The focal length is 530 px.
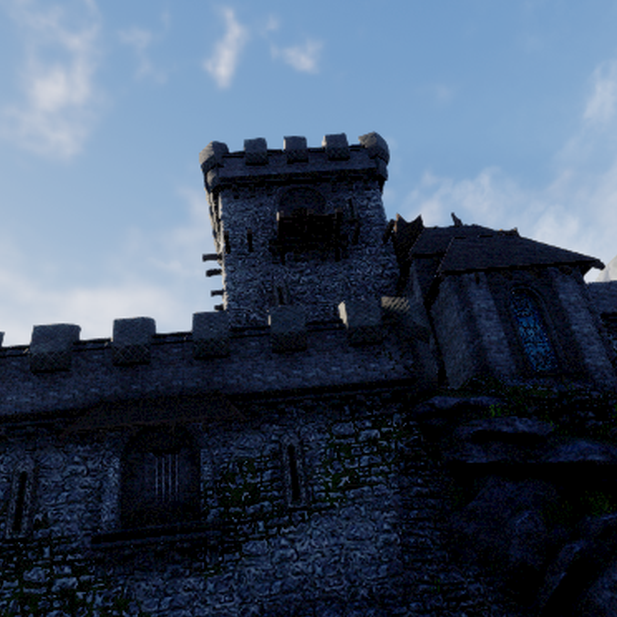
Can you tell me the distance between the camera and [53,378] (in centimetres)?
1955

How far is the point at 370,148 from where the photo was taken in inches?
1327

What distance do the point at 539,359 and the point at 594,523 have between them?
7.11 meters

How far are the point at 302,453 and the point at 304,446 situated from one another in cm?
28

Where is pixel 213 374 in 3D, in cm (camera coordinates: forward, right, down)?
(1996, -363, 251)

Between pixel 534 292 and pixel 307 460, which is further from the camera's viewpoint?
pixel 534 292

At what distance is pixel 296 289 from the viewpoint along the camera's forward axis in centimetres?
2904

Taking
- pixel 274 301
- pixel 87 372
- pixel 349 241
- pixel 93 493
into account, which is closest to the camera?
pixel 93 493

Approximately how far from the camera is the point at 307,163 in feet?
109

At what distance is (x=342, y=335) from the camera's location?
21042 millimetres

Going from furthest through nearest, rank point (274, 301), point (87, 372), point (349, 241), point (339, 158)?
1. point (339, 158)
2. point (349, 241)
3. point (274, 301)
4. point (87, 372)

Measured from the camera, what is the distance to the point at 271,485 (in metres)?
18.4

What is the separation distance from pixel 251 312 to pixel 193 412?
10.3m

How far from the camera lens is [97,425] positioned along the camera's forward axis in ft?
59.1

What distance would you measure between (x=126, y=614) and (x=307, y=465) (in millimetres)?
7355

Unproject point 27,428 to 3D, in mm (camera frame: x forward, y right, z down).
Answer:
(18675, -10069, 4324)

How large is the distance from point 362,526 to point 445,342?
30.9 feet

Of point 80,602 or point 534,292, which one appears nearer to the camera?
point 80,602

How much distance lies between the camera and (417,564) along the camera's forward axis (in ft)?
56.4

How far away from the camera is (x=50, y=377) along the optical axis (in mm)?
19583

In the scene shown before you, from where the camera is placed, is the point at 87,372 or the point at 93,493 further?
the point at 87,372

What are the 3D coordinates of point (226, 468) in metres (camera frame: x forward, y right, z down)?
(18.63, -2.93, 5.70)

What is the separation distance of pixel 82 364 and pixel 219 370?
522 cm
